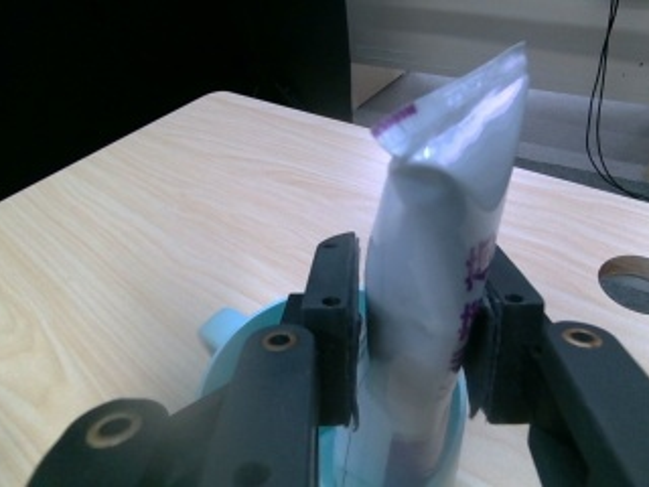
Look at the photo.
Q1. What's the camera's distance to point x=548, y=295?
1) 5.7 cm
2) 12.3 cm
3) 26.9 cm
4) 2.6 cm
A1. 3) 26.9 cm

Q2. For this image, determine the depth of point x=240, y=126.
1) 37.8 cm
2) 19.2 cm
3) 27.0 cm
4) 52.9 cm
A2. 4) 52.9 cm

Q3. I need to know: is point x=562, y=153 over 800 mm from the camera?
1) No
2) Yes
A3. 2) Yes

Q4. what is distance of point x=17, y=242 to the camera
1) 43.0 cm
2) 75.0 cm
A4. 1) 43.0 cm

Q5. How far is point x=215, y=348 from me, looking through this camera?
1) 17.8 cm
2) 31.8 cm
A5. 1) 17.8 cm

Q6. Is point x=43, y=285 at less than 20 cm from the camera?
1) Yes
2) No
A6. 2) No

